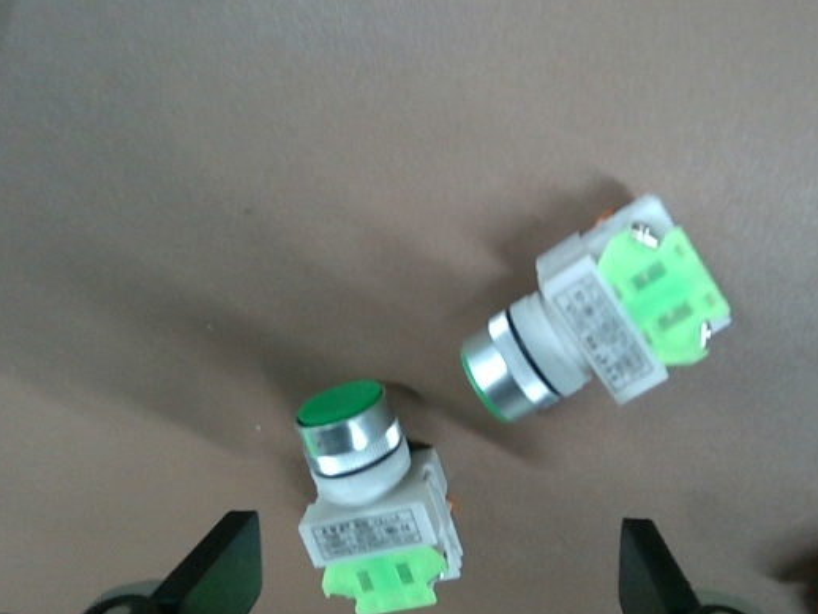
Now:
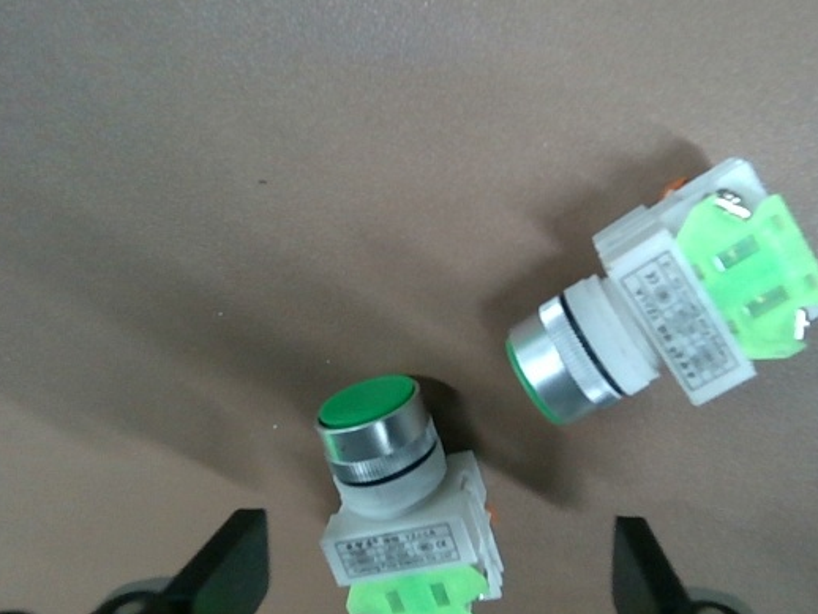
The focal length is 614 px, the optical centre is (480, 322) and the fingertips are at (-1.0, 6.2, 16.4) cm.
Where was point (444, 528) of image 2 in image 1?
[407, 513]
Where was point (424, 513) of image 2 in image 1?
[390, 501]
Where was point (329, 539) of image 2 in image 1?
[306, 525]
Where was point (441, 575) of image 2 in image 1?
[405, 556]
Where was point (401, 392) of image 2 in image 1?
[370, 394]
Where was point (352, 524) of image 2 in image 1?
[327, 512]
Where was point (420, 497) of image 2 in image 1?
[387, 487]
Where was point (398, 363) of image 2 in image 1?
[368, 368]
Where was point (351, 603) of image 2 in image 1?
[326, 583]
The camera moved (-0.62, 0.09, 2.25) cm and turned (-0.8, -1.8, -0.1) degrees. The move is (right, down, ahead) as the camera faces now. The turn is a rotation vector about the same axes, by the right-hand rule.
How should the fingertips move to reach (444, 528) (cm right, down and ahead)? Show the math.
Same point in image 1: (407, 513)
Lens distortion: small
Without the rotation = (407, 513) rotated by (0.8, 1.8, 0.1) degrees = (426, 503)
Parallax in y = 503 - 528 = -25 px
Pixels from centre = 503 - 322 = 181 px
Depth = (focal length * move down - pixels from centre * move ahead) / parallax = (614 * 0.09 - 181 * 2.25) / (-25) = (55.26 - 407.25) / (-25) = -351.99 / (-25) = 14.1 cm
Right of the camera = (x - centre x) * depth / focal length = (444 - 480) * 14.1 / 614 = -0.8 cm
Down from the camera = (y - centre y) * depth / focal length = (528 - 322) * 14.1 / 614 = 4.7 cm
Offset = (right, down, depth) - fingertips = (-0.8, 4.7, 14.1) - (-1.0, 6.2, 16.4) = (0.2, -1.5, -2.3) cm
Between the fingers? maybe
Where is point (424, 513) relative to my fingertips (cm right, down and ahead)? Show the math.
Same point in image 1: (390, 501)
Lens distortion: small
Without the rotation = (390, 501) rotated by (0.8, 1.8, 0.1) degrees = (410, 491)
Parallax in y = 491 - 513 = -22 px
Pixels from centre = 491 - 322 = 169 px
Depth = (focal length * move down - pixels from centre * move ahead) / parallax = (614 * 0.09 - 169 * 2.25) / (-22) = (55.26 - 380.25) / (-22) = -324.99 / (-22) = 14.8 cm
Right of the camera = (x - centre x) * depth / focal length = (424 - 480) * 14.8 / 614 = -1.3 cm
Down from the camera = (y - centre y) * depth / focal length = (513 - 322) * 14.8 / 614 = 4.6 cm
Offset = (right, down, depth) - fingertips = (-1.3, 4.6, 14.8) - (-1.0, 6.2, 16.4) = (-0.3, -1.6, -1.6) cm
Between the fingers? maybe
